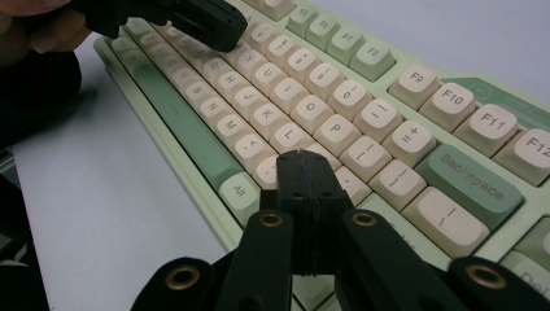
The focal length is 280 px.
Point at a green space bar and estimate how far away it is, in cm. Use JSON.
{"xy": [218, 165], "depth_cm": 14.5}
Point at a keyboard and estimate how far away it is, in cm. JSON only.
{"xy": [430, 139], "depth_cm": 12.3}
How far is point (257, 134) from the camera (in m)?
0.151
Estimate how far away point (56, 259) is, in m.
0.164
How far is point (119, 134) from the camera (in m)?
0.207
